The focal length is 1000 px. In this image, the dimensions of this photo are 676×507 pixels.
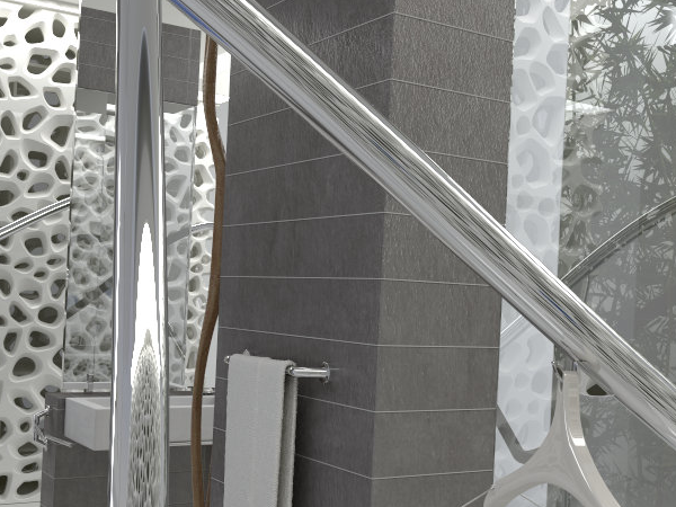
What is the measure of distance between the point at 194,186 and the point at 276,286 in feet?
6.82

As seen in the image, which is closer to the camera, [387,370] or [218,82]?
[387,370]

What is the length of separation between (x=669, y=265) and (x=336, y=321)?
880 millimetres

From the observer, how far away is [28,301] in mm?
6285

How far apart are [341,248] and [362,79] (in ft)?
1.17

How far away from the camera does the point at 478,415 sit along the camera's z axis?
83.2 inches

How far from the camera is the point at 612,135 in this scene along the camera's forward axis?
232 centimetres

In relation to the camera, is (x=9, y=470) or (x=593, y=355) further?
(x=9, y=470)

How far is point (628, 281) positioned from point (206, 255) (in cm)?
242

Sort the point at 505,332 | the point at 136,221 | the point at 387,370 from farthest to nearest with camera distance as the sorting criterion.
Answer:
the point at 505,332, the point at 387,370, the point at 136,221

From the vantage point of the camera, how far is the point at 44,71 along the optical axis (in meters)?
6.37

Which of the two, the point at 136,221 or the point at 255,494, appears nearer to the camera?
the point at 136,221

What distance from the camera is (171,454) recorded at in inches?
165

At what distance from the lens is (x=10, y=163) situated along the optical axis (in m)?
6.48

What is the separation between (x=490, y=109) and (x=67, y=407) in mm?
2441

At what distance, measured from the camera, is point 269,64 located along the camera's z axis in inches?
40.3

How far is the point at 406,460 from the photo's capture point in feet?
6.62

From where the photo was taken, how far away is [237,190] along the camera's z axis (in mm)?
2627

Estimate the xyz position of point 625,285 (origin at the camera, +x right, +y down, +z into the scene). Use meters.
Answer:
(0.69, 0.08, 2.34)

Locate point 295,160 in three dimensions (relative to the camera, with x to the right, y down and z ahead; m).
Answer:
(-0.10, -0.21, 2.35)

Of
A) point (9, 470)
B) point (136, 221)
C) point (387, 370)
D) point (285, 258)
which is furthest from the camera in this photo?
point (9, 470)

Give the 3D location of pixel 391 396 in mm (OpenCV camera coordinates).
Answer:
(108, 287, 2004)

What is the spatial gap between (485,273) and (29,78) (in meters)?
5.67
